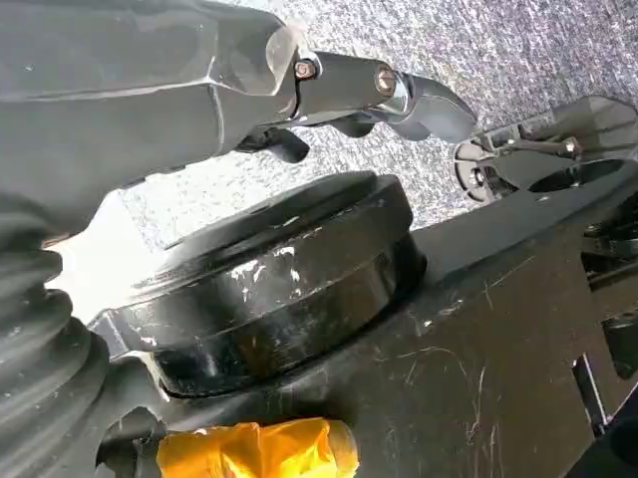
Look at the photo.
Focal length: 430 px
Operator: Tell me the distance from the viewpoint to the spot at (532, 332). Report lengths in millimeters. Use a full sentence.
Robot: The camera is separated from the spot at (532, 332) by 147 mm.
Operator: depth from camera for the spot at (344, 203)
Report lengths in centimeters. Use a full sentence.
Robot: The range from the camera to the spot at (344, 203) is 13.3 cm.
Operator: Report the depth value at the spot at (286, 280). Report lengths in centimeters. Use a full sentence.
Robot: In camera coordinates, the spot at (286, 280) has a depth of 12.2 cm.
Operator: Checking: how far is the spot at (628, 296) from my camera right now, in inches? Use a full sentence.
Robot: In this image, the depth of the spot at (628, 296) is roughly 6.5 in.
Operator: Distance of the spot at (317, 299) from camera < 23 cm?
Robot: yes
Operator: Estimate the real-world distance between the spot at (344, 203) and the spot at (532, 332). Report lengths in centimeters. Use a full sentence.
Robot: The direct distance between the spot at (344, 203) and the spot at (532, 332) works out to 8.4 cm.
